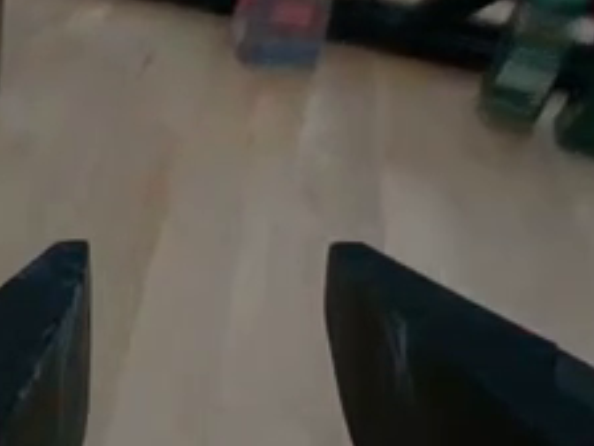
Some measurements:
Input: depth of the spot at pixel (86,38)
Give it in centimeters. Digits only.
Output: 63
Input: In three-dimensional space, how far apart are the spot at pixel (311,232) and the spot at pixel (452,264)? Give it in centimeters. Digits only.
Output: 8
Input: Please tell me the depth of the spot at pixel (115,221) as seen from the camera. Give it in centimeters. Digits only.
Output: 47
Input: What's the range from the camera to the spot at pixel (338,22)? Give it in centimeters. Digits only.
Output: 72
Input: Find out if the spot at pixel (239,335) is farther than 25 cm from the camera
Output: Yes.
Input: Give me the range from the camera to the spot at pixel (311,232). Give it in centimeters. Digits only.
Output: 51
